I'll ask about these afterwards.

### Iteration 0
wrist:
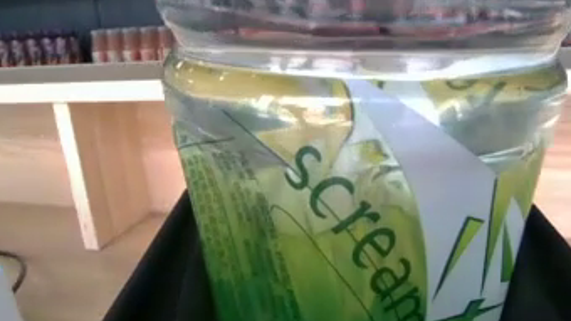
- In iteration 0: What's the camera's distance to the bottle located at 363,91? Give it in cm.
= 7.2

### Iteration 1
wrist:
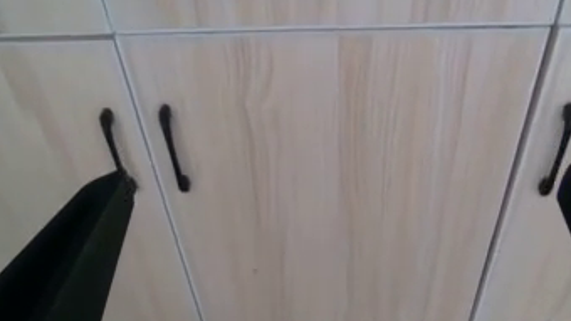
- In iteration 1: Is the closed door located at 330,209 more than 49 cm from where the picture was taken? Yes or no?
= Yes
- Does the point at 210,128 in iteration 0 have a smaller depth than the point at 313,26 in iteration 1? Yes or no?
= Yes
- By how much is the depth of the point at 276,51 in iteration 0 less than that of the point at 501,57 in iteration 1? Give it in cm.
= 50.6
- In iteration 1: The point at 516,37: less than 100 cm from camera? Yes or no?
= Yes
